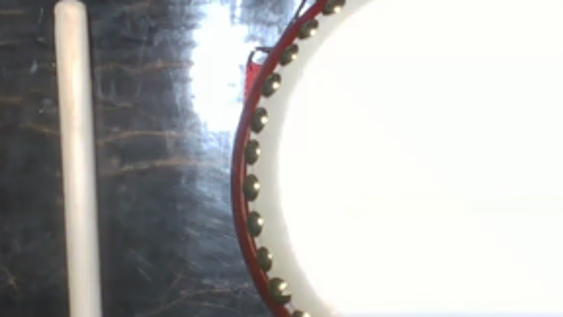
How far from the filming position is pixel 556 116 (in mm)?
309

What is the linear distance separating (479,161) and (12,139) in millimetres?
234

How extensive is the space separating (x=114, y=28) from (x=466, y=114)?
0.643ft

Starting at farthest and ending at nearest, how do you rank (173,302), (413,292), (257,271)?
(173,302) > (257,271) > (413,292)

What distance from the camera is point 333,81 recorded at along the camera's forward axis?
31.5cm

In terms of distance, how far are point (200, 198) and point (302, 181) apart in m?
0.124

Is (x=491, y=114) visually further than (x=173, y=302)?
No

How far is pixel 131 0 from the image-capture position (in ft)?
1.426

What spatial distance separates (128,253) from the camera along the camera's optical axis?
1.401ft

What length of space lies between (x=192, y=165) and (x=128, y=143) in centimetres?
3.3

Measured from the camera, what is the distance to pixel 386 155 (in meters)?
0.311

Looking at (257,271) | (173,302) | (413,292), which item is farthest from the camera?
(173,302)

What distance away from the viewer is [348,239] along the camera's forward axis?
31.0 centimetres

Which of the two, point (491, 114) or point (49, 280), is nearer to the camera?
point (491, 114)

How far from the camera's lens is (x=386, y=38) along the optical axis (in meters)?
0.316

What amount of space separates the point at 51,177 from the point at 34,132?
0.076ft

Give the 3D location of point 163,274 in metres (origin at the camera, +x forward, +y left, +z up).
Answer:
(0.425, 0.057, -0.056)

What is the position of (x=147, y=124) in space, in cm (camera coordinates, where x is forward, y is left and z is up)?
(43.1, 6.4, 1.6)

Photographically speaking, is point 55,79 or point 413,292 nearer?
point 413,292

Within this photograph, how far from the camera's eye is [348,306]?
0.310 m

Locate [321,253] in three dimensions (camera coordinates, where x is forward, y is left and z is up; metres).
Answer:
(0.312, -0.014, -0.034)

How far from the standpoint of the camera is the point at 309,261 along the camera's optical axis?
1.024ft

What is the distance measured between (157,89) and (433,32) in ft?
0.534
